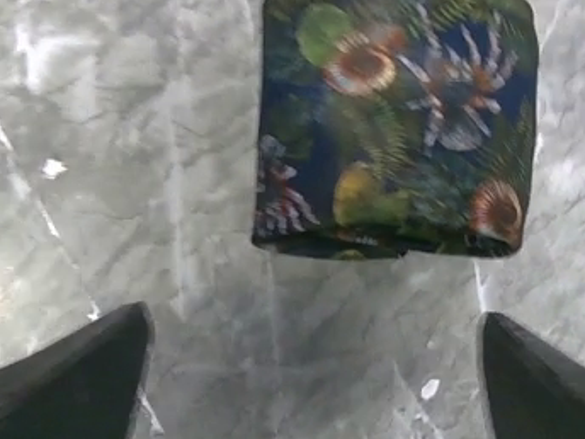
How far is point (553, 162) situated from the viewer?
25.7 cm

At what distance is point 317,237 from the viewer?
0.182 metres

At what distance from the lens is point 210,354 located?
0.687ft

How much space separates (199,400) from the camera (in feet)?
0.676

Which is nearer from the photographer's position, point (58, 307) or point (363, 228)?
point (363, 228)

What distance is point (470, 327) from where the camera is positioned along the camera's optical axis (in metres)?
0.235

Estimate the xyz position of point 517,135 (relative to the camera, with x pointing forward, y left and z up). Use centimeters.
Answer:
(17.1, -5.9, 2.2)

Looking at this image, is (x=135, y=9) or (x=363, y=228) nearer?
(x=363, y=228)

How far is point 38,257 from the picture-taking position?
0.658 ft

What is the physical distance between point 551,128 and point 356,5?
0.120 m

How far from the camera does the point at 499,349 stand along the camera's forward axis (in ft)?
0.425

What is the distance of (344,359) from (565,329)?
0.091m

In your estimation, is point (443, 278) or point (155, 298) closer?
point (155, 298)

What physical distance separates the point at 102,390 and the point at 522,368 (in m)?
0.075

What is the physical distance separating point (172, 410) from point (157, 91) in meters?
0.101

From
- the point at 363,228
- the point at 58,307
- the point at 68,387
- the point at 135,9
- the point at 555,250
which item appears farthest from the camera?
the point at 555,250

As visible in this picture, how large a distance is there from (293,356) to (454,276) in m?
0.067

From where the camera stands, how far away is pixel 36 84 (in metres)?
0.209

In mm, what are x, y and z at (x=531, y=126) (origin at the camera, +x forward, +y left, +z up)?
(178, -65, 25)

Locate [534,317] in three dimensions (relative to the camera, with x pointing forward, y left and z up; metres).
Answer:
(0.243, -0.091, -0.037)

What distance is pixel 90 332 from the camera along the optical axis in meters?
0.127

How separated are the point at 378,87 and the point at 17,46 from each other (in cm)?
11.3

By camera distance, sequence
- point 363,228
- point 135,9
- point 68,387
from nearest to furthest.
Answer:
point 68,387, point 363,228, point 135,9
